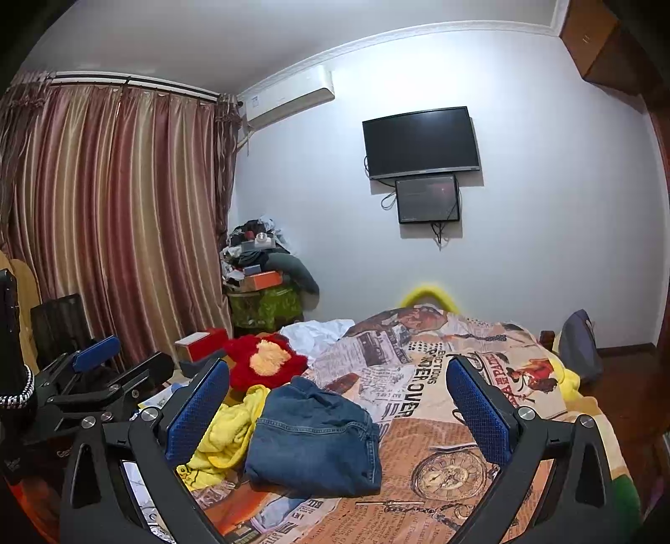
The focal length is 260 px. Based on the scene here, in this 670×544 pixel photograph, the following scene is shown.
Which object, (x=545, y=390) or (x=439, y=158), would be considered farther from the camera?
(x=439, y=158)

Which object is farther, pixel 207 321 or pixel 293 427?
pixel 207 321

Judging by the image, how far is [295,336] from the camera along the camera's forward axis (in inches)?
45.16

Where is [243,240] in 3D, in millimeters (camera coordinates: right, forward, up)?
(-779, 2003, 344)

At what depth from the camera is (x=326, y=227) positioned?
194.3cm

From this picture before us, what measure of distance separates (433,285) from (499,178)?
2.786ft

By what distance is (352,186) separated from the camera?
1774 millimetres

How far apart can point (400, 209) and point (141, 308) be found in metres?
1.828

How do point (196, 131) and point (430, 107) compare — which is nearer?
point (430, 107)

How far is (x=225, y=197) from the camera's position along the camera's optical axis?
213.7cm

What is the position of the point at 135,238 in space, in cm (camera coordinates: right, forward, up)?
(-137.0, 133.5, 29.5)

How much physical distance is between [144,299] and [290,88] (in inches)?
76.52

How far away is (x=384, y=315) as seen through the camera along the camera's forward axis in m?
1.046

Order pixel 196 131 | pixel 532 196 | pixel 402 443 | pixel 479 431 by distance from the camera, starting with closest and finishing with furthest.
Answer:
pixel 479 431 < pixel 402 443 < pixel 532 196 < pixel 196 131

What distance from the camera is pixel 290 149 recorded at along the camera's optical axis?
1.933 m

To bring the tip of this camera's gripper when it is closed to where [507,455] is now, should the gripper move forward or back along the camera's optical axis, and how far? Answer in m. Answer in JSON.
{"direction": "back", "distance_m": 0.076}

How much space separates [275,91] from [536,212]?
7.190ft

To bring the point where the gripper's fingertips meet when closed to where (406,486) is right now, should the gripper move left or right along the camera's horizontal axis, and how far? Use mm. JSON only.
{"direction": "right", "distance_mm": 113}

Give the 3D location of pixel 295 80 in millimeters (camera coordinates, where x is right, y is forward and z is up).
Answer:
(-342, 1606, 1639)

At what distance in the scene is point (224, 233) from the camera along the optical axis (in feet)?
7.185

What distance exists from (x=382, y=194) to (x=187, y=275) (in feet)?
5.043

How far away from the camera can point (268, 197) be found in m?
2.139

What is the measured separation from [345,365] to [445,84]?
1.826 meters

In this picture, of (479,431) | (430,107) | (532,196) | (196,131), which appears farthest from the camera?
(196,131)

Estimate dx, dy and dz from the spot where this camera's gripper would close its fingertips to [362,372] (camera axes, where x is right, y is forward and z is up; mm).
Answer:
(70, 594, -229)

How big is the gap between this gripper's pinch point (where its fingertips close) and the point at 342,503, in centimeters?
35.8

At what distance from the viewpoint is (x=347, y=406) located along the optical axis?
19.36 inches
